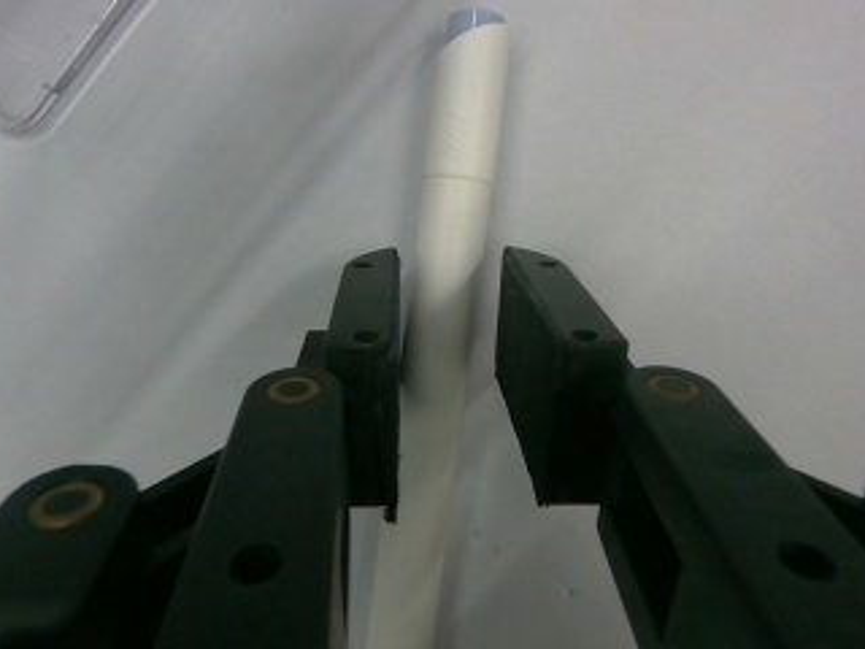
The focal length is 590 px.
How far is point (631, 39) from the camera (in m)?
0.110
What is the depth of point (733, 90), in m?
0.111
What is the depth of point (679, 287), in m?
0.115
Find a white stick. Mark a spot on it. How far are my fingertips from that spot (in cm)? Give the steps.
Where the fingertips would meet: pixel (463, 335), depth ≈ 11.2 cm
White stick: pixel (471, 58), depth ≈ 10.3 cm
Forward = object depth - fingertip depth = 10.3 - 11.2 = -0.9 cm
Right of the fingertips ≈ 0.1 cm
Down from the fingertips ≈ -4.9 cm
Straight-line distance = √(forward² + right² + down²) = √((-0.9)² + 0.1² + (-4.9)²) = 5.0 cm
